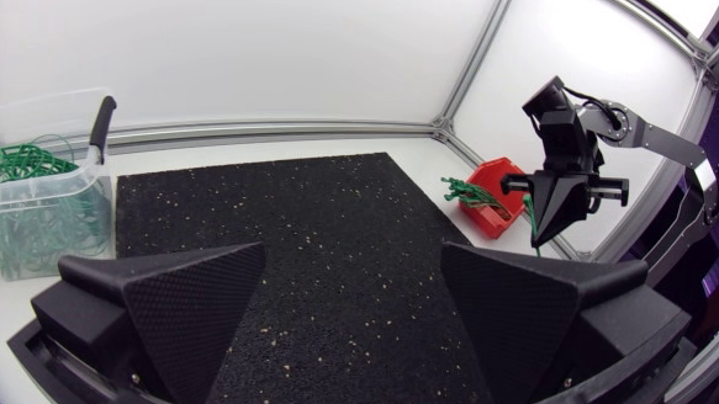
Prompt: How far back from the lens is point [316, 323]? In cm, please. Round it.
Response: approximately 32 centimetres

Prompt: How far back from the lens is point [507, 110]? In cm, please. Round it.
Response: approximately 78 centimetres

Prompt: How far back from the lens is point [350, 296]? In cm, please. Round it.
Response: approximately 36 centimetres

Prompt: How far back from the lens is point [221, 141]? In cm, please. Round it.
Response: approximately 51 centimetres

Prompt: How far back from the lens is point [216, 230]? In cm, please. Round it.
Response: approximately 35 centimetres

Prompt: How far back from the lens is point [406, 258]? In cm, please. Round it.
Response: approximately 46 centimetres

